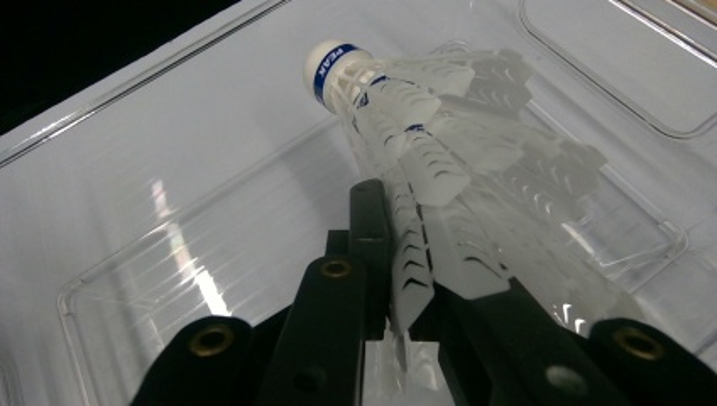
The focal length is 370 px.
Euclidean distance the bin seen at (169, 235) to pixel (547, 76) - 9 in
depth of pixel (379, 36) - 9 in
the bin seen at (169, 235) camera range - 7 in
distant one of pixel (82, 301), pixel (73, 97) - pixel (73, 97)
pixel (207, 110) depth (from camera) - 9 in
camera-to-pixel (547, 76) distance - 8 in
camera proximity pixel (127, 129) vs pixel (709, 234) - pixel (709, 234)
